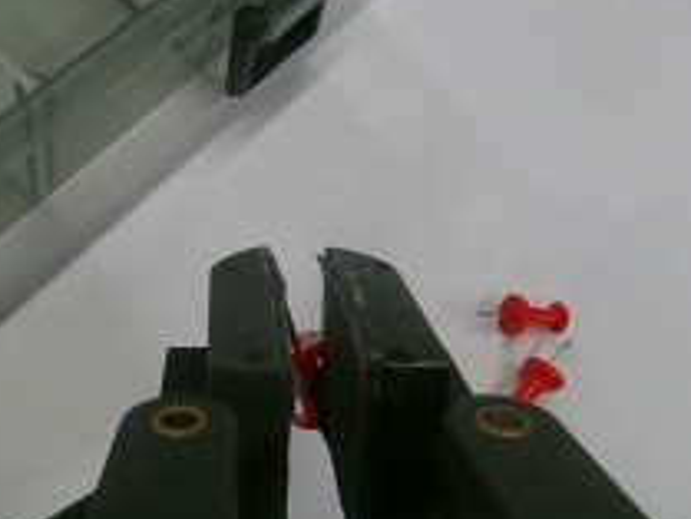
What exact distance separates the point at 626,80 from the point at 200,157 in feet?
0.385

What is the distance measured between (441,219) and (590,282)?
39mm

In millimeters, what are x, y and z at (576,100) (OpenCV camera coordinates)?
(57, -40, 195)

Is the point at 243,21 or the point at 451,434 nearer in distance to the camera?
the point at 451,434

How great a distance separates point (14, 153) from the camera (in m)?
0.107

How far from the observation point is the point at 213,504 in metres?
0.059

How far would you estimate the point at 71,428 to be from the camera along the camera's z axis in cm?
12.5

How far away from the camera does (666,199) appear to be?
0.195 meters

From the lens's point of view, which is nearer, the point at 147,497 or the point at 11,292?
the point at 147,497

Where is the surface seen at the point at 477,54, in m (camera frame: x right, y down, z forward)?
(0.032, -0.051, 0.189)

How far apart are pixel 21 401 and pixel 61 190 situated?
44 mm

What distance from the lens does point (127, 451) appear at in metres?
0.064

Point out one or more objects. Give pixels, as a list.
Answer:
- red pushpin [309,381]

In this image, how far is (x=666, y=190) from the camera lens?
0.642 feet

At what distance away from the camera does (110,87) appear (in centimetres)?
11.9

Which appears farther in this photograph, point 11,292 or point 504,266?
point 504,266

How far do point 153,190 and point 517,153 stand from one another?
0.291 ft

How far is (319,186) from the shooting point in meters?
0.161
